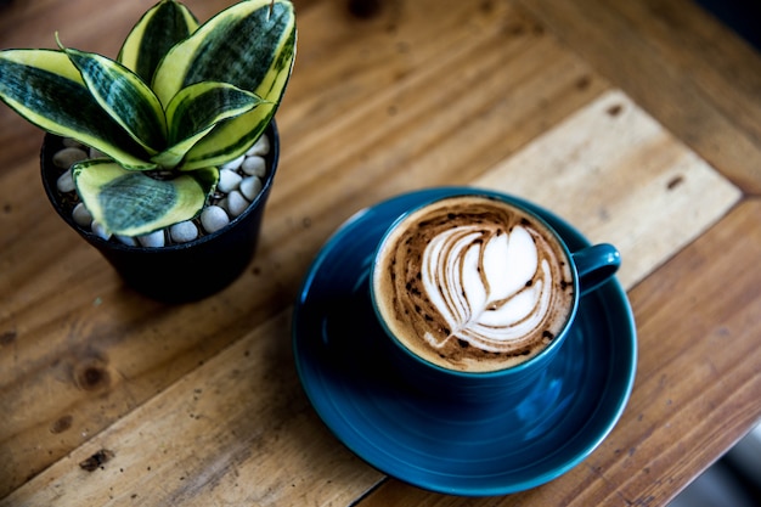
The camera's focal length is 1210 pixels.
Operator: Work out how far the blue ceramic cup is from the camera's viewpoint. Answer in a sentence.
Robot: The camera sees the blue ceramic cup at a depth of 52.4 cm.
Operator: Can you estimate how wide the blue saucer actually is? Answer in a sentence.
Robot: The span of the blue saucer from edge to edge is 15.2 cm.
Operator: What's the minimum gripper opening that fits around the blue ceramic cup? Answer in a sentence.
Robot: A gripper closing on the blue ceramic cup needs an opening of about 10.9 cm.
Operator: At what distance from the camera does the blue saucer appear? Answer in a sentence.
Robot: The camera is separated from the blue saucer by 54.7 cm.
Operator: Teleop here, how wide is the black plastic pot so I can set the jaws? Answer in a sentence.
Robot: The black plastic pot is roughly 9.5 cm across.
